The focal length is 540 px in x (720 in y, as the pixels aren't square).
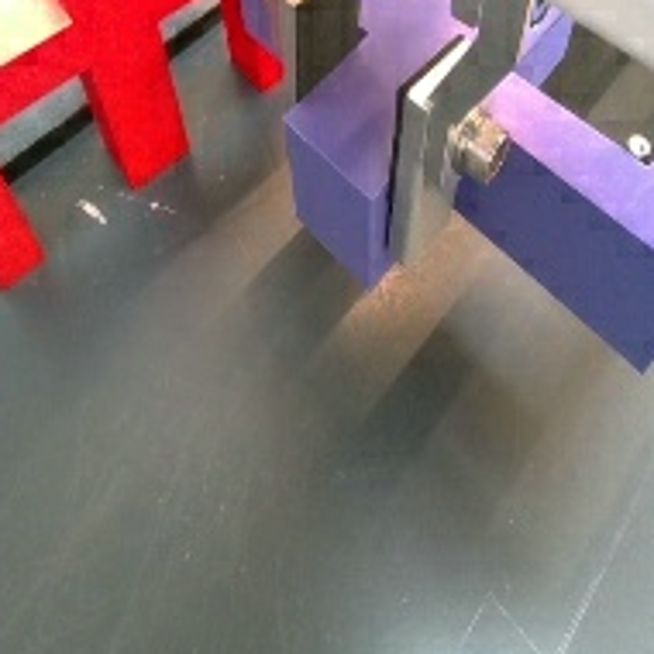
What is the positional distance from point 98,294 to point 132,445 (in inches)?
2.17

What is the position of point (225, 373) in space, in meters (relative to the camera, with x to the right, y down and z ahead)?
(-0.038, 0.013, 0.204)

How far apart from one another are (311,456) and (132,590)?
0.07 m

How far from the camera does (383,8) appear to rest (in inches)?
6.08

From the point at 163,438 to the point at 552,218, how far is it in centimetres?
13.9

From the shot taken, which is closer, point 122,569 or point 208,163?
point 122,569

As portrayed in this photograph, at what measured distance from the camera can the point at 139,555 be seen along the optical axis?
0.584 feet

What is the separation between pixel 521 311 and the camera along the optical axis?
0.21 metres

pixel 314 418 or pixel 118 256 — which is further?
pixel 118 256

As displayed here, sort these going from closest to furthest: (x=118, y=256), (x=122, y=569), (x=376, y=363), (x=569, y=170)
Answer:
(x=569, y=170) → (x=122, y=569) → (x=376, y=363) → (x=118, y=256)

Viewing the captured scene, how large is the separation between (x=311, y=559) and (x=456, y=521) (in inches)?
1.90

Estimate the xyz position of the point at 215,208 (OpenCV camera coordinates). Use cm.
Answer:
(-4.9, -3.9, 23.7)

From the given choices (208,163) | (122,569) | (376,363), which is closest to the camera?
(122,569)

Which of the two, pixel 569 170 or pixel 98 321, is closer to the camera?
pixel 569 170

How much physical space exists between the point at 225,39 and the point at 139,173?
84 mm

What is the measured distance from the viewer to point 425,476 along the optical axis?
18.6 cm

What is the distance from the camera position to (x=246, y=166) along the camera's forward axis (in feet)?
0.81

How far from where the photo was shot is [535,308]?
0.694 feet

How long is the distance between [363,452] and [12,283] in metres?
0.15

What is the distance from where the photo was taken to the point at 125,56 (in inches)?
8.09

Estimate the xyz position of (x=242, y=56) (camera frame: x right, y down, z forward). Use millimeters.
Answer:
(-42, -102, 265)

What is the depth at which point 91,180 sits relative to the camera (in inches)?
9.66

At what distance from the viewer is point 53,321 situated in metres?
0.21
